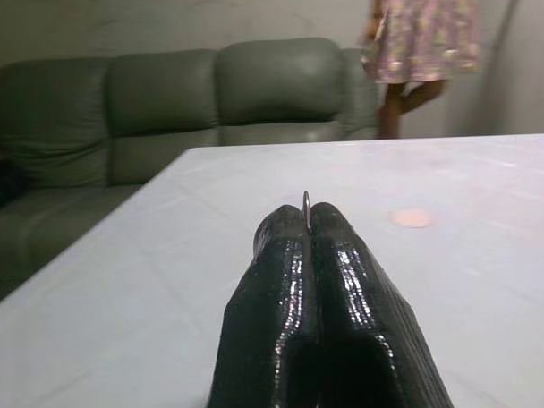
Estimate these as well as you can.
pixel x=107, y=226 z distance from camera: 44.7 centimetres.
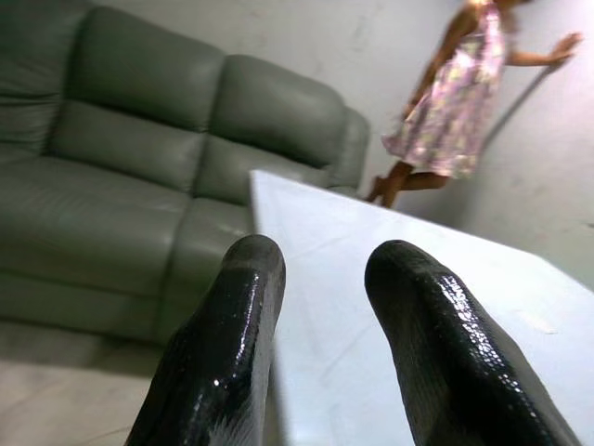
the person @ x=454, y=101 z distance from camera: 113.2 centimetres.
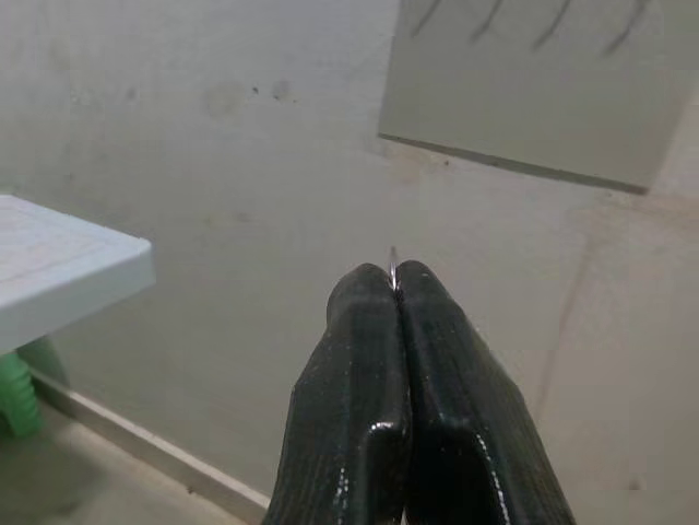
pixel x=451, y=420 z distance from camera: 5.7 centimetres.
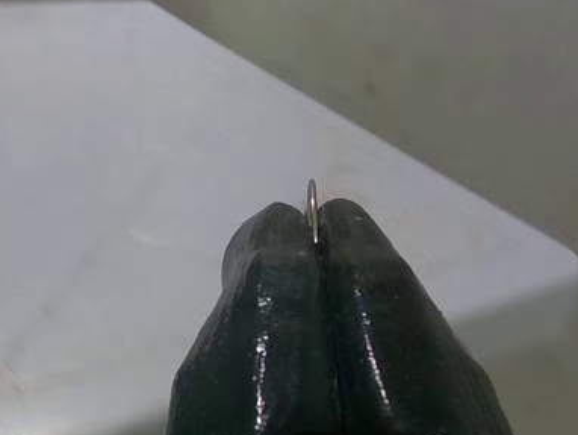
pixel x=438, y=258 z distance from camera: 33.8 centimetres.
